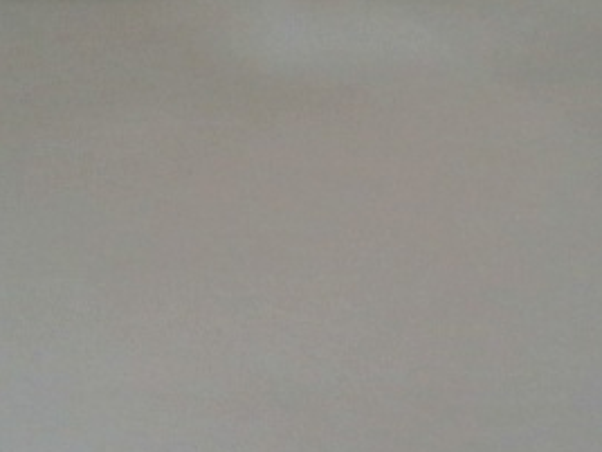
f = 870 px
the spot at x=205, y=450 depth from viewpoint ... 0.39 metres
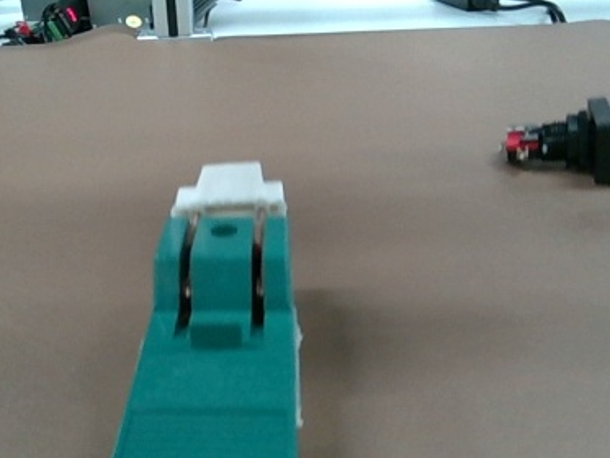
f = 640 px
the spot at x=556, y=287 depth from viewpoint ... 0.26 metres
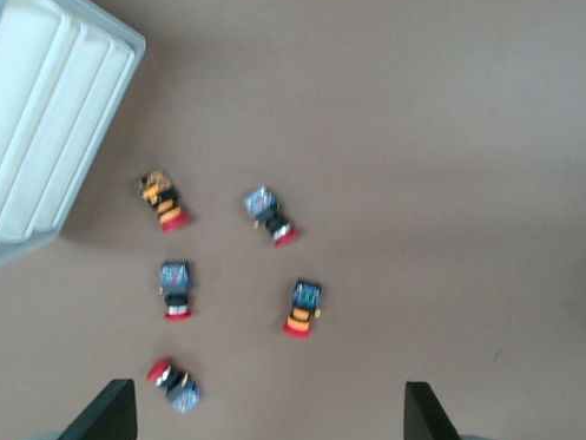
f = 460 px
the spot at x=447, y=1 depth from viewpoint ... 0.58 metres
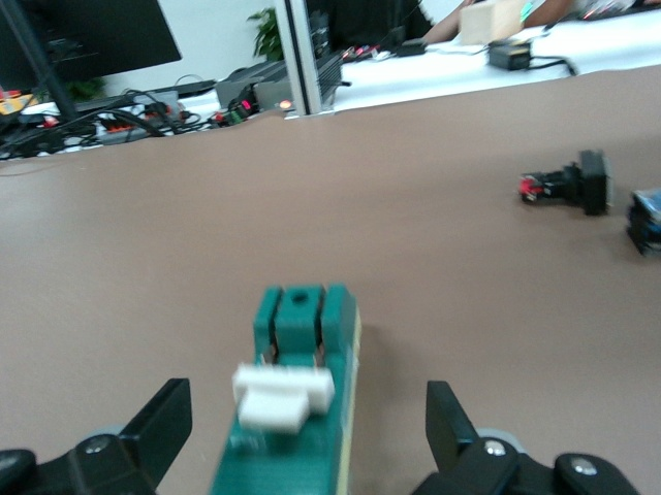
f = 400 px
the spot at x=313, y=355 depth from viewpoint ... 0.18 metres
